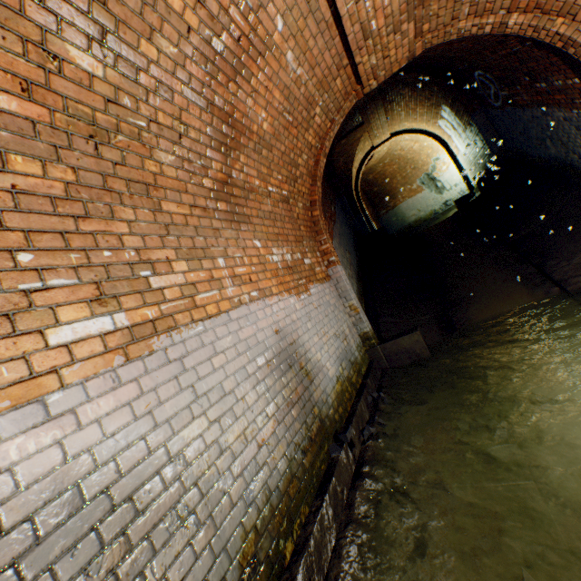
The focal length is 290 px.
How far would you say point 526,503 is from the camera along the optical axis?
83.0 inches

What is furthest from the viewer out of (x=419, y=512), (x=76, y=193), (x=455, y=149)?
(x=455, y=149)

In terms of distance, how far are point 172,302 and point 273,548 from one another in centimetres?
167

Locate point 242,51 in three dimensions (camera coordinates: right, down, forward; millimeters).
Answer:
(-439, -2203, 2676)

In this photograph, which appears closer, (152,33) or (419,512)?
(152,33)

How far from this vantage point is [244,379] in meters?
2.23

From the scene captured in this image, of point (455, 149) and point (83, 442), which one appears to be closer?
point (83, 442)

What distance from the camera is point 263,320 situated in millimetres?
2801

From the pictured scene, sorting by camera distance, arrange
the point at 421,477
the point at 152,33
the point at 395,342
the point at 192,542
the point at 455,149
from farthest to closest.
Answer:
the point at 455,149, the point at 395,342, the point at 421,477, the point at 152,33, the point at 192,542

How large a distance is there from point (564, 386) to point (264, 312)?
348 centimetres

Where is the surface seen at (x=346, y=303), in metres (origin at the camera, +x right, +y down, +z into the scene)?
(1.00, 0.24, 5.19)

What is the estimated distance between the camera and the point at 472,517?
216 centimetres

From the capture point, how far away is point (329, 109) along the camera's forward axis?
4.54 meters

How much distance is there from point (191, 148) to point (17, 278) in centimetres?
169

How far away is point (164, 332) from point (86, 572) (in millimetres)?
1062

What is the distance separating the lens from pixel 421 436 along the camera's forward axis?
3.22 meters

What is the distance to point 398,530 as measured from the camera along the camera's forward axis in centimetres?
217

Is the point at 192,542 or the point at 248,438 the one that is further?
the point at 248,438

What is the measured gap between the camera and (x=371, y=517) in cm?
227

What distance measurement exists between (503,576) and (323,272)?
3.89 m

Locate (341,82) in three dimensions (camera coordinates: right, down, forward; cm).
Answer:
(76, -307, 428)

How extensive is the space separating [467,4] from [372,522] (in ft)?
19.3

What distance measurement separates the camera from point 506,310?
16.6ft
